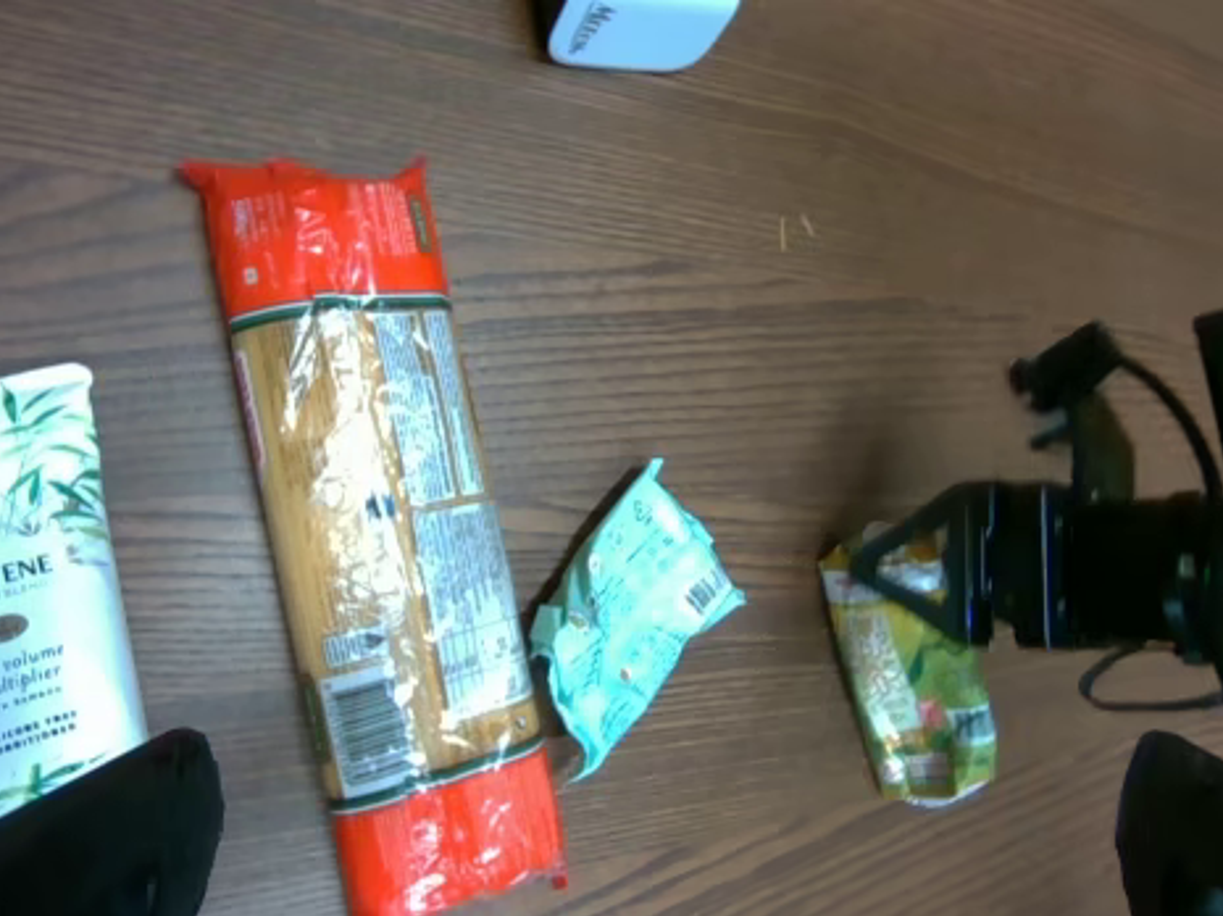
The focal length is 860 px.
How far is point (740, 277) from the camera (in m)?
0.45
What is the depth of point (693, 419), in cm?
42.8
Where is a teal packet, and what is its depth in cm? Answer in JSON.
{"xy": [643, 593], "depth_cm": 37.4}
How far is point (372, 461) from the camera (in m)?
0.32
